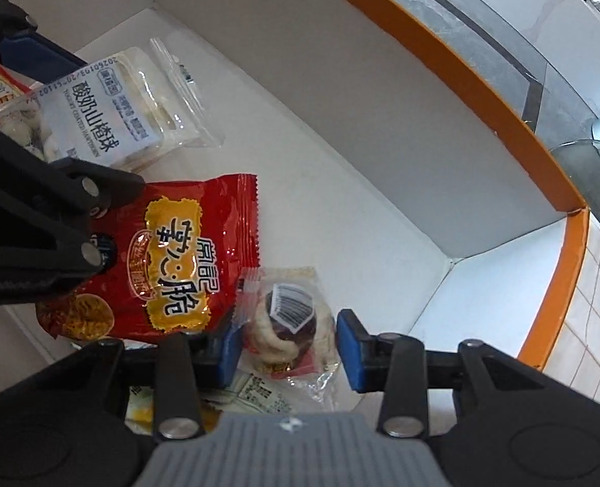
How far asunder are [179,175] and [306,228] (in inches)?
3.17

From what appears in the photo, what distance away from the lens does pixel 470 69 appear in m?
0.140

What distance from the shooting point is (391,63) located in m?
0.164

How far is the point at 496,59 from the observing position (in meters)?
0.997

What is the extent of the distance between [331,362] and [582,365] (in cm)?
28.4

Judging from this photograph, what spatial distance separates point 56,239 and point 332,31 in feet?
0.511

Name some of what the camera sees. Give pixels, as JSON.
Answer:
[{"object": "clear-wrapped round pastry", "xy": [288, 317]}, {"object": "red snack bag", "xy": [176, 261]}]

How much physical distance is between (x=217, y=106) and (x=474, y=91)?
0.154 m

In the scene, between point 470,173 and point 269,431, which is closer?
point 269,431

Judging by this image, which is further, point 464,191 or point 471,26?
point 471,26

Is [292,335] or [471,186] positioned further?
[471,186]

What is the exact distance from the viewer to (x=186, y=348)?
0.295 ft

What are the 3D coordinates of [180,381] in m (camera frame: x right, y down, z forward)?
(-0.025, 0.029, 0.074)

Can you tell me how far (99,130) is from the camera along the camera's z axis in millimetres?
149

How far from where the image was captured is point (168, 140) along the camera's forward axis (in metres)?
0.168

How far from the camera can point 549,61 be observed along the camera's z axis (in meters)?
1.112

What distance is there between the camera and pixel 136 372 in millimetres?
83

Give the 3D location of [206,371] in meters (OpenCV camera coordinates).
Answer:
(-0.024, 0.033, 0.094)
